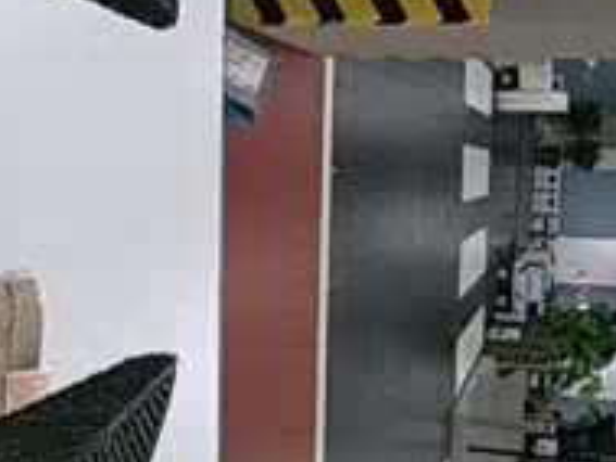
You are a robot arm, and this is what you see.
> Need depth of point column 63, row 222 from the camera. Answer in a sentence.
Point column 63, row 222 lies at roughly 40 centimetres from the camera.
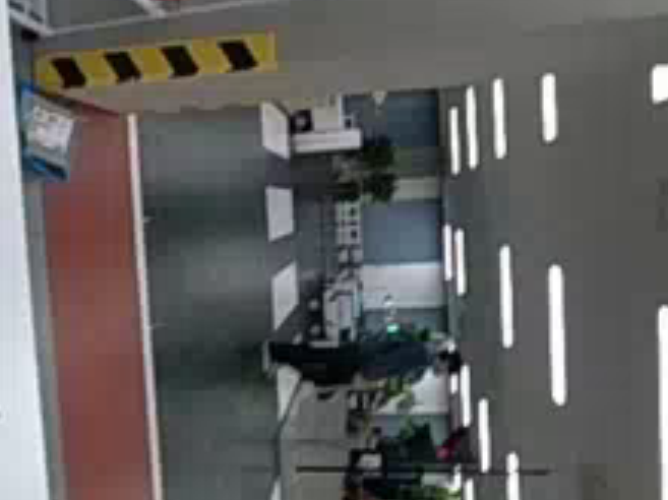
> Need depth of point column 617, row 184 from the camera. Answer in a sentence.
Point column 617, row 184 lies at roughly 473 centimetres from the camera.
